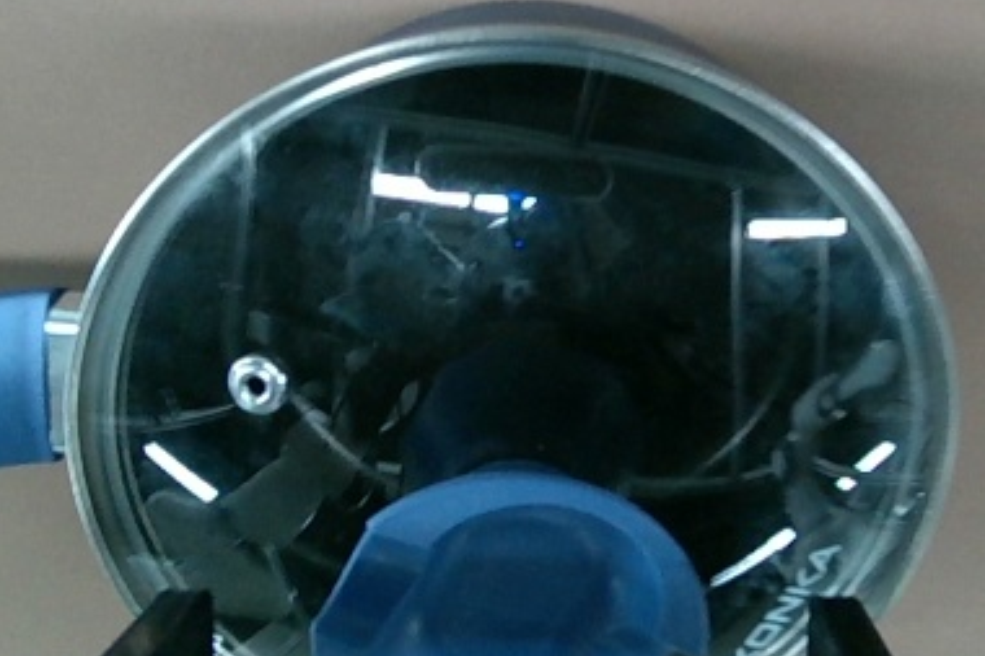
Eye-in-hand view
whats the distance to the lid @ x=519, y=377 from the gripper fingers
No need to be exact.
From the end effector fingertips to the lid @ x=519, y=377 it is 4 cm.
